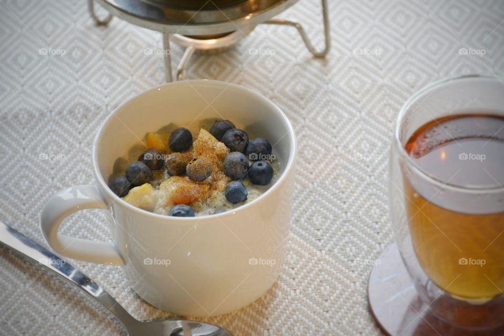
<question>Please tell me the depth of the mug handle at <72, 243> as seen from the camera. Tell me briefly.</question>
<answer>The depth at the mug handle at <72, 243> is 18.7 inches.</answer>
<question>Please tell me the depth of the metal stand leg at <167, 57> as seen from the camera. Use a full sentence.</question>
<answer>The depth at the metal stand leg at <167, 57> is 23.5 inches.</answer>
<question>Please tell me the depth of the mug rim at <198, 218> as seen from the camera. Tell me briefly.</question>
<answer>The depth at the mug rim at <198, 218> is 17.0 inches.</answer>
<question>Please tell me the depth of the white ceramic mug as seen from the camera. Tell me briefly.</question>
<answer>The depth at the white ceramic mug is 17.4 inches.</answer>
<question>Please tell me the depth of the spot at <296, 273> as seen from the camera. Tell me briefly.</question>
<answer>The depth at the spot at <296, 273> is 20.2 inches.</answer>
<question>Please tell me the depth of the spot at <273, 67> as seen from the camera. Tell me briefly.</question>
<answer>The depth at the spot at <273, 67> is 25.1 inches.</answer>
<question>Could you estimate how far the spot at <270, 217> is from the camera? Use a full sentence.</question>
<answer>Seen from the camera, the spot at <270, 217> lies at a depth of 18.0 inches.</answer>
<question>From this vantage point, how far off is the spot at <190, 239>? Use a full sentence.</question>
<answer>The spot at <190, 239> lies at roughly 17.4 inches from the camera.</answer>
